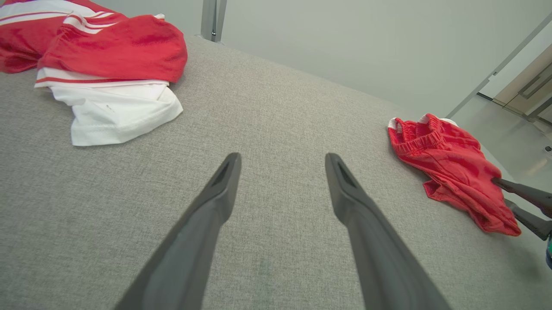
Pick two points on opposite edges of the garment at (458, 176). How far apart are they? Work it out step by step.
Real size ≈ 17.7 cm
Opposite edges: (417, 121), (501, 232)
Apparent size = √((501 - 417)² + (232 - 121)²) = 139 px
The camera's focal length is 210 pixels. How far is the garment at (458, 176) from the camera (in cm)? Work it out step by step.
Depth = focal length · real size / apparent size = 210 · 17.7 / 139 = 26.7 cm
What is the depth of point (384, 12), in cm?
60.0
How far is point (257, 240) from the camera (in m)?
0.173
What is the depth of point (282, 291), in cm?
16.1
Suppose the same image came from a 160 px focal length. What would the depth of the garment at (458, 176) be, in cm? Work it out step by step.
Depth = focal length · real size / apparent size = 160 · 17.7 / 139 = 20.4 cm
